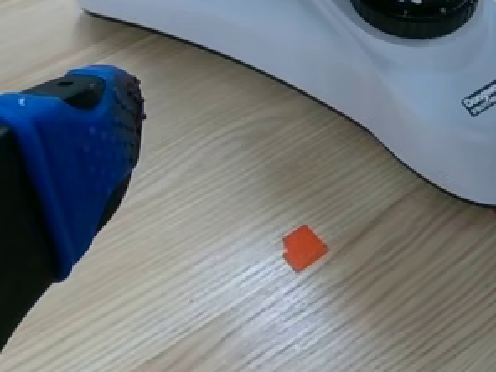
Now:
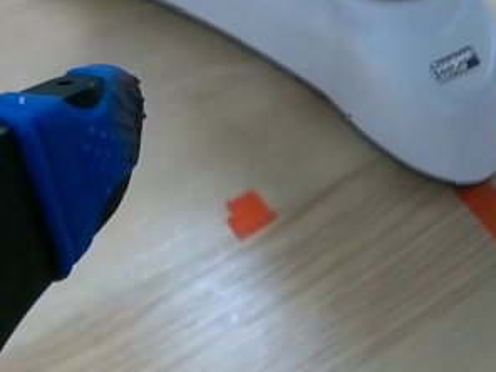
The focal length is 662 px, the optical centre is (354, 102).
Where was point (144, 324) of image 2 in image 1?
[218, 358]
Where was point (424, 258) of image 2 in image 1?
[469, 280]
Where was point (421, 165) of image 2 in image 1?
[460, 191]
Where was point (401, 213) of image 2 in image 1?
[445, 237]
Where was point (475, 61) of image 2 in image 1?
out of view
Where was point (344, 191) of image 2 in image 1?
[390, 220]
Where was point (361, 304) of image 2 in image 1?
[412, 327]
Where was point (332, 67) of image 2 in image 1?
[370, 106]
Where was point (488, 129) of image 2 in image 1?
out of view
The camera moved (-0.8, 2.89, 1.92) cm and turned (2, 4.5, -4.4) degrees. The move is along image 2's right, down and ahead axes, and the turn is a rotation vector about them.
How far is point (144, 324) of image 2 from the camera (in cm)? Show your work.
In image 1: (218, 358)
Lens distortion: small
Corrected for the turn = (218, 358) rotated by (-2, -4.5, 4.4) degrees = (139, 377)
Disparity in y = 377 - 324 = 53 px
Pixels from centre = 377 - 102 = 275 px
Depth = (focal length * move down - pixels from centre * move ahead) / disparity = (662 * 2.89 - 275 * 1.92) / 53 = (1913.18 - 528) / 53 = 1385.18 / 53 = 26.1 cm
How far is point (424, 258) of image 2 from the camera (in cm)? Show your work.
In image 1: (469, 280)
Lens distortion: small
Corrected for the turn = (469, 280) rotated by (-2, -4.5, 4.4) degrees = (402, 309)
Disparity in y = 309 - 258 = 51 px
Pixels from centre = 309 - 102 = 207 px
Depth = (focal length * move down - pixels from centre * move ahead) / disparity = (662 * 2.89 - 207 * 1.92) / 51 = (1913.18 - 397.44) / 51 = 1515.74 / 51 = 29.7 cm
